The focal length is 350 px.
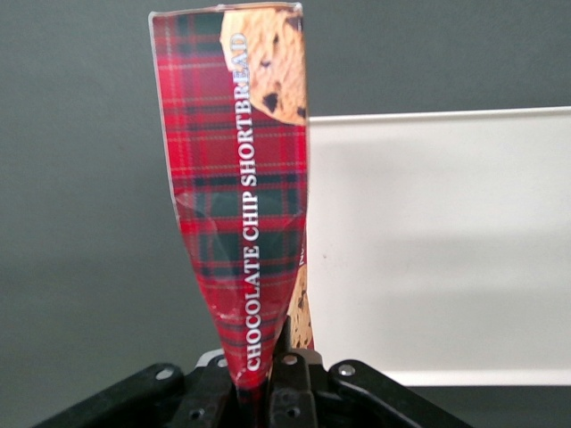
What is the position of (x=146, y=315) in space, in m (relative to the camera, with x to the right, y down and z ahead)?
(-0.147, 0.100, 0.358)

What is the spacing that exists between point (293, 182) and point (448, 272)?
1.000 ft

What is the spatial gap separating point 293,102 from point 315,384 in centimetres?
8.6

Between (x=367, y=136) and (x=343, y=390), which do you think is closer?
(x=343, y=390)

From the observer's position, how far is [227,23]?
0.073m

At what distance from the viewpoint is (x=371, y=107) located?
11.89 inches

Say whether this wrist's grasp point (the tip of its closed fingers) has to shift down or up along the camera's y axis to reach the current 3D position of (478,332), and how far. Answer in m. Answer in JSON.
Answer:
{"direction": "down", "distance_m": 0.063}

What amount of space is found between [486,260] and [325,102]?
0.215 m

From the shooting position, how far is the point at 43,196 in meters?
0.333

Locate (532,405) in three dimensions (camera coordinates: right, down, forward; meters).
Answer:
(0.259, 0.198, 0.366)

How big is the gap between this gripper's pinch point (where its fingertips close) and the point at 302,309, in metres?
0.021

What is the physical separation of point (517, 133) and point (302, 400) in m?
0.317

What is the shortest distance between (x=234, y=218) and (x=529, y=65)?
328 millimetres

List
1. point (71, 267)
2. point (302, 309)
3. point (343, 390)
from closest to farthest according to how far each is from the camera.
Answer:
1. point (343, 390)
2. point (302, 309)
3. point (71, 267)

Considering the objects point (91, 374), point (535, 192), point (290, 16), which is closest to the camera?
point (290, 16)

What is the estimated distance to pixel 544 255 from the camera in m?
0.328

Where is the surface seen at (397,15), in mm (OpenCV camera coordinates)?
(90, -168, 284)

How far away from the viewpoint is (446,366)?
0.359 m

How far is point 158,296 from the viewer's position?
353mm

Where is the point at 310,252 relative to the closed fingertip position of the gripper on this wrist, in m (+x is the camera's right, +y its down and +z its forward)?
(0.033, -0.020, 0.170)

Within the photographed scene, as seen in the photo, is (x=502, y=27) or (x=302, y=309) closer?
(x=302, y=309)

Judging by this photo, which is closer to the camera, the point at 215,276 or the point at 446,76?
the point at 215,276

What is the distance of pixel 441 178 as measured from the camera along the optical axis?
1.033ft

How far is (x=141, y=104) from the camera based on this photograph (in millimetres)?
309

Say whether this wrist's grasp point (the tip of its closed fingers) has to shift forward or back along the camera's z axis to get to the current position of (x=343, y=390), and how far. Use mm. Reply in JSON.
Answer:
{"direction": "back", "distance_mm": 62}

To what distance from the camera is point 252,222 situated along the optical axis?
8.0 centimetres
